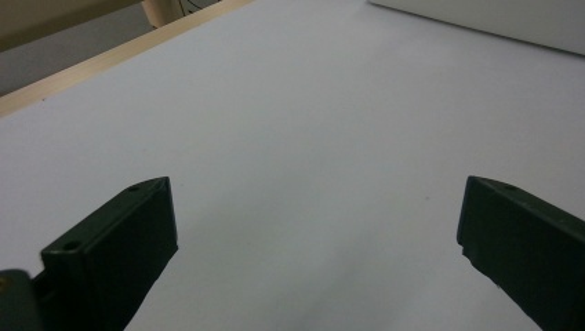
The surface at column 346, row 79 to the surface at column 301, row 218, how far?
16.2 centimetres or so.
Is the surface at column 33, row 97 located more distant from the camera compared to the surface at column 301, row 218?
Yep
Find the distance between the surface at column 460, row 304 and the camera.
The depth is 15.8 centimetres.
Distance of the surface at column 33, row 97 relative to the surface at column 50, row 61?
They're about 186.4 centimetres apart.
